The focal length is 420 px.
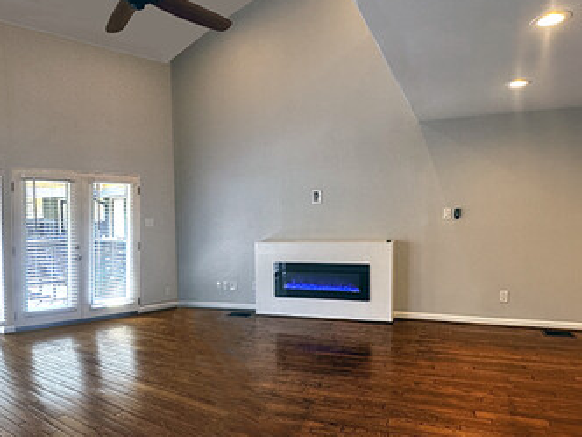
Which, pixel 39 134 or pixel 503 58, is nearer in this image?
pixel 503 58

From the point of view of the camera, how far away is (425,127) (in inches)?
207

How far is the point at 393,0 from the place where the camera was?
2.29 meters

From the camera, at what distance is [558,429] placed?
275 centimetres

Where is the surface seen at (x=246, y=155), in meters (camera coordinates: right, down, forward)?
(-0.70, -0.92, 6.03)

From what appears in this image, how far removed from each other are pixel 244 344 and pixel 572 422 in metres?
2.70

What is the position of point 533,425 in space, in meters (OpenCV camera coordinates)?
(1.44, 1.26, 2.78)

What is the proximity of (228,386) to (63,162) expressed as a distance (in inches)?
144

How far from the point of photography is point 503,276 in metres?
5.15

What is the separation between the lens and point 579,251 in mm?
4959

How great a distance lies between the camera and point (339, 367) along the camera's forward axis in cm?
371

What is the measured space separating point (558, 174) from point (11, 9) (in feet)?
21.0

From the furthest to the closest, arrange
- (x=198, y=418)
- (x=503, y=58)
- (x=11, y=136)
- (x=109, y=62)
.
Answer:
(x=109, y=62) > (x=11, y=136) > (x=503, y=58) > (x=198, y=418)

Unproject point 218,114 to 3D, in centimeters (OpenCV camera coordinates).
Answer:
(-113, -154, 610)

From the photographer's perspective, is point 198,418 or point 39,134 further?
point 39,134

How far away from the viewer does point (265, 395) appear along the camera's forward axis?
122 inches

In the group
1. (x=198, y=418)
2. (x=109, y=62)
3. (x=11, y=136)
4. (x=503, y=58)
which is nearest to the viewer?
(x=198, y=418)

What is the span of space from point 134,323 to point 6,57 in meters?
3.62

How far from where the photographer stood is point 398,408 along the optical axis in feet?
9.66

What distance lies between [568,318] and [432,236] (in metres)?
1.62

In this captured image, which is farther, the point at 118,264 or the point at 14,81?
the point at 118,264

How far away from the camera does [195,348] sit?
423cm

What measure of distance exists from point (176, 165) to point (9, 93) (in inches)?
96.0
